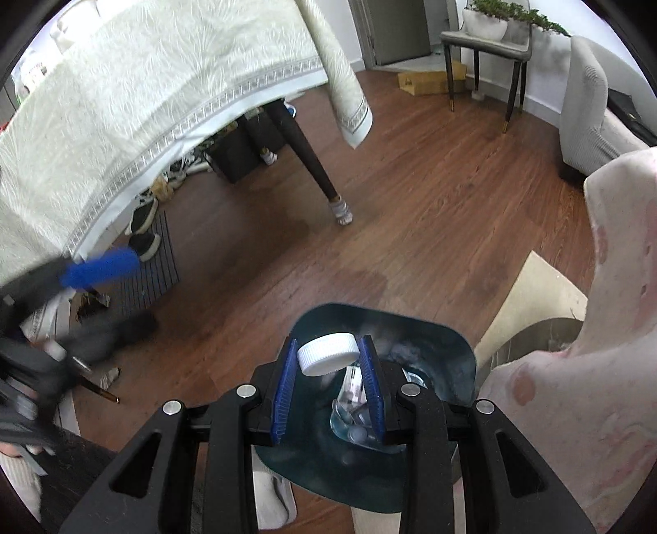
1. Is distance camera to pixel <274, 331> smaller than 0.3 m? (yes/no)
no
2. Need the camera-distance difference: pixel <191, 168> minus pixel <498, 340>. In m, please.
0.720
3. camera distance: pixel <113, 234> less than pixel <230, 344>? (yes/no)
no
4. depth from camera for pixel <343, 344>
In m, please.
0.112
